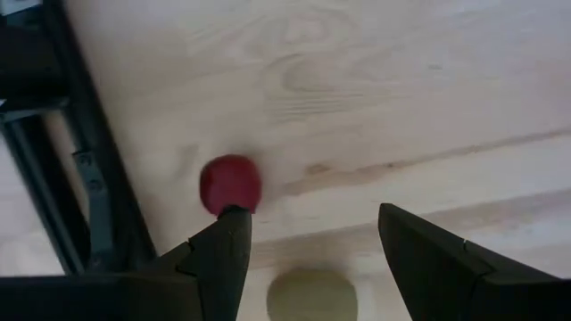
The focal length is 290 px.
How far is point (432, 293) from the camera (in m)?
0.073
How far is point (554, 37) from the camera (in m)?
0.192
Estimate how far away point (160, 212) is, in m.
0.257
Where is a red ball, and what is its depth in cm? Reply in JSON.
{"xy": [230, 184], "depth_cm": 20.4}
